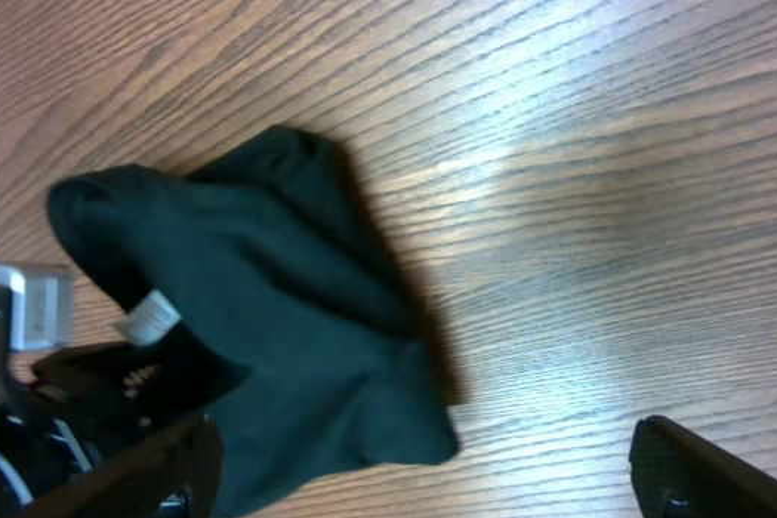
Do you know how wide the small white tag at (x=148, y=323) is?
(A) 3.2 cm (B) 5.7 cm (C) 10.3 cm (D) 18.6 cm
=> (A) 3.2 cm
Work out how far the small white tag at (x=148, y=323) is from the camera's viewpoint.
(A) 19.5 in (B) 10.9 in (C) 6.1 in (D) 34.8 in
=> (B) 10.9 in
